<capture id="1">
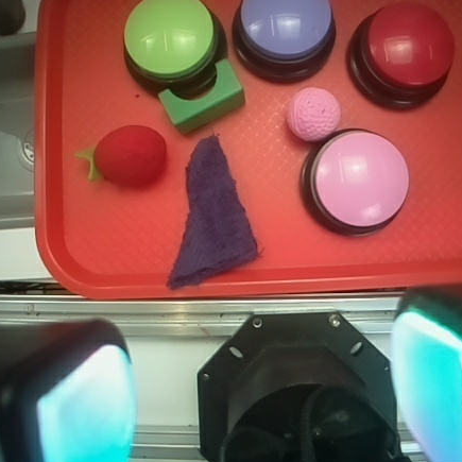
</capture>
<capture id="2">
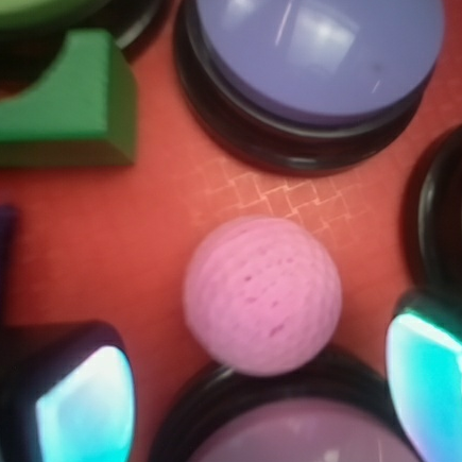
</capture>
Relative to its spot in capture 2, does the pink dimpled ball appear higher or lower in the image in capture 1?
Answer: Higher.
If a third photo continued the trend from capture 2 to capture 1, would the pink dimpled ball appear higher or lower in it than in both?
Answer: Higher.
